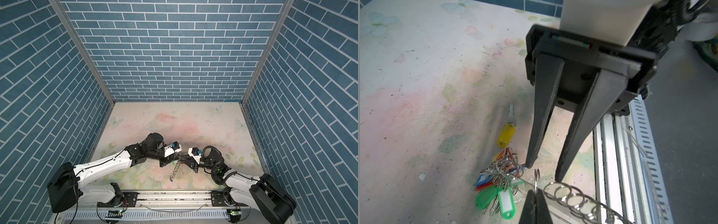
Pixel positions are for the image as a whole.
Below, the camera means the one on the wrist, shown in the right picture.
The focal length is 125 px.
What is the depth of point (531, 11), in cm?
49.0
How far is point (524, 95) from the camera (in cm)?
30.3
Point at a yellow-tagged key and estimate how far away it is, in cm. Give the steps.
Pixel: (506, 134)
Endpoints: (499, 147), (512, 124)
Apparent size = √((512 − 499)² + (147 − 124)²) = 26 px
Physical size ≈ 5.1 cm
Distance from the camera = focal length × physical size / apparent size = 125 × 5.1 / 26 = 24.5 cm
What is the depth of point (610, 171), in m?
0.249
